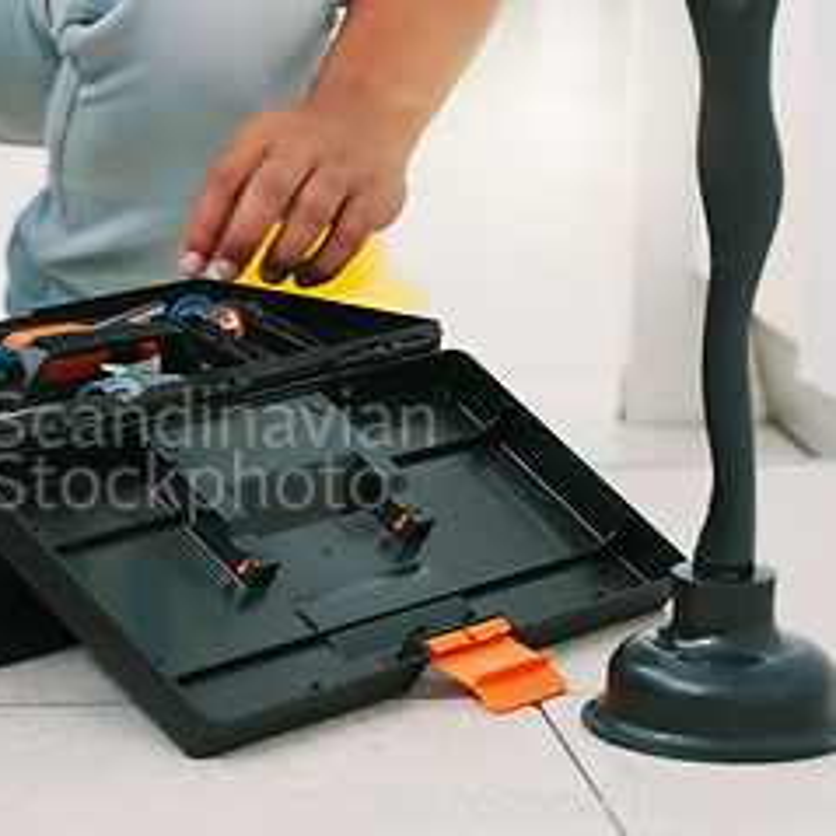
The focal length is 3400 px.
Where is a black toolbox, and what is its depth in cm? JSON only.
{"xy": [187, 512], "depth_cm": 184.5}
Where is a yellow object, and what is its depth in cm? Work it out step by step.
Position in the image: (351, 281)
Edge pixels: (243, 271), (421, 292)
Size in pixels = sqrt((421 - 243)**2 + (292 - 271)**2) = 179 px
Actual size ~ 12.8 cm
Distance = focal length * actual size / size in pixels = 3400 * 12.8 / 179 = 243.1 cm
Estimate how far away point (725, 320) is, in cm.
168.7
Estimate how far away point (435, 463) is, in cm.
193.9
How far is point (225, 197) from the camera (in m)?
1.982
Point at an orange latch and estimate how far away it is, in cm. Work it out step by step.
Position in the image: (494, 666)
Edge pixels: (428, 638), (564, 690)
Size in pixels = sqrt((564 - 428)**2 + (690 - 638)**2) = 146 px
Actual size ~ 7.8 cm
Distance = focal length * actual size / size in pixels = 3400 * 7.8 / 146 = 181.6 cm
